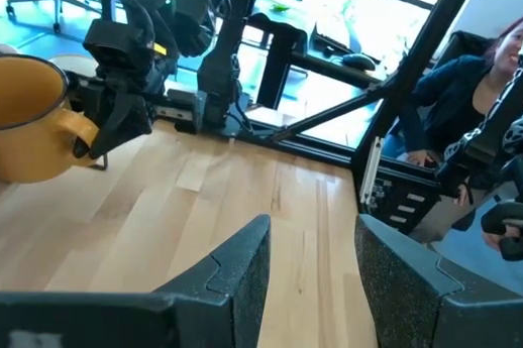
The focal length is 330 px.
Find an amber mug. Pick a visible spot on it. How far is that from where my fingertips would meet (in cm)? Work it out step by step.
Where the fingertips would meet: at (311, 226), depth: about 11.0 cm
Amber mug: at (19, 126), depth: about 29.7 cm
Forward = object depth - fingertip depth = 29.7 - 11.0 = 18.7 cm
Right of the fingertips: about -25.1 cm
Down from the fingertips: about -5.9 cm
Distance = sqrt(forward^2 + right^2 + down^2) = sqrt(18.7^2 + (-25.1)^2 + (-5.9)^2) = 31.9 cm
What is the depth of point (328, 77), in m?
1.172
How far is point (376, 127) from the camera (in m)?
0.731
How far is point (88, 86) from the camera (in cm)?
36.6
